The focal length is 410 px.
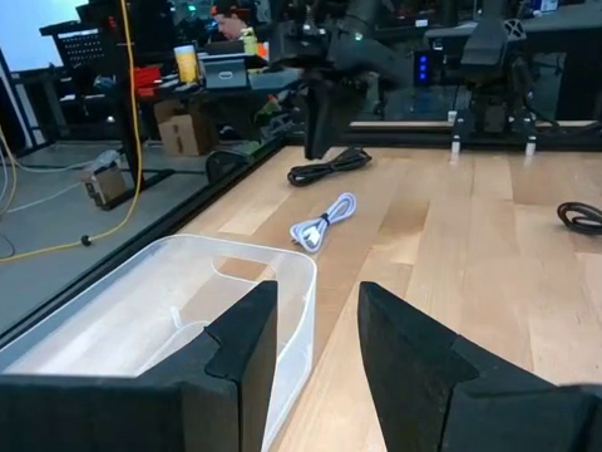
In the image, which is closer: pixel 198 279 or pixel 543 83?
pixel 198 279

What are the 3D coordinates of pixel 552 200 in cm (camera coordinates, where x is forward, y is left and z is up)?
(49.5, -29.9, 3.1)

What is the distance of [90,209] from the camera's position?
2914mm

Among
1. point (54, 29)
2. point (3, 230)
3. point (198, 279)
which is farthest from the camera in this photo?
point (3, 230)

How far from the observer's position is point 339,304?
357 mm

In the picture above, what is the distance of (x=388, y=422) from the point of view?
84 millimetres

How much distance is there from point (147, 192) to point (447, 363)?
126.32 inches

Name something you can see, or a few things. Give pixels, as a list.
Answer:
- clear plastic container [164, 313]

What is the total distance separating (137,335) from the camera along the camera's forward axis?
1.095 feet

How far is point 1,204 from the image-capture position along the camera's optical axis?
124.99 inches

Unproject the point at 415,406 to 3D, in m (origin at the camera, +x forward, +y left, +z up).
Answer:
(0.070, -0.020, -0.031)

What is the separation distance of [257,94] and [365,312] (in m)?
1.969

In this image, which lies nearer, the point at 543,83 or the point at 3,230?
the point at 543,83

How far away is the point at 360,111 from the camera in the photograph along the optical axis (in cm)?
45.4

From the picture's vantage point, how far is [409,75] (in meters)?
0.410

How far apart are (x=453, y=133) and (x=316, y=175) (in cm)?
24.9

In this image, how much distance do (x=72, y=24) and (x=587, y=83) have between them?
2126 mm

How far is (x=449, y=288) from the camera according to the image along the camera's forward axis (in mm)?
364
